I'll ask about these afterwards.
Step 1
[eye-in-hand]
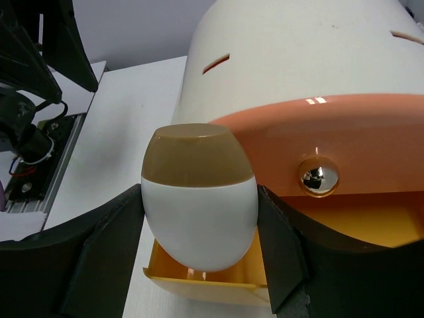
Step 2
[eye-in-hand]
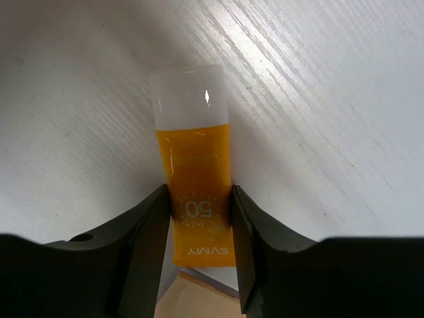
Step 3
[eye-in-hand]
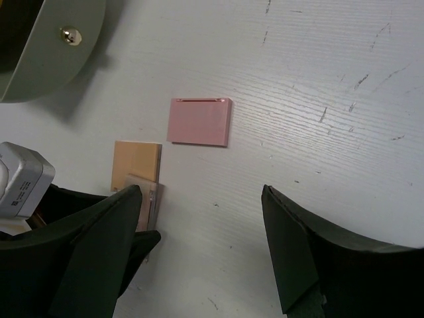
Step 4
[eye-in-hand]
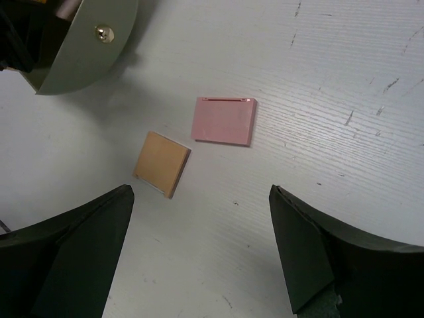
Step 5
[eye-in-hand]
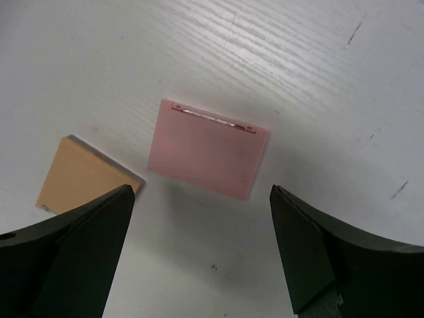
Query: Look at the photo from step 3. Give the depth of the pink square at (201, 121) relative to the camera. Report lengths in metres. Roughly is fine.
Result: 0.29
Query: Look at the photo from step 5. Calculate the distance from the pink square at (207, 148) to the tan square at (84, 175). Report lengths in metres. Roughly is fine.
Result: 0.10
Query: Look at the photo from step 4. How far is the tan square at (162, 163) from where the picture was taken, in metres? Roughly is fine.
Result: 0.33
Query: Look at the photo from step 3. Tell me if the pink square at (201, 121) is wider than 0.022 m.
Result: Yes.
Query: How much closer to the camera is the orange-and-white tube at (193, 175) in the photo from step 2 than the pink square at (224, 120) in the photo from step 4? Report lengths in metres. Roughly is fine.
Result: 0.16
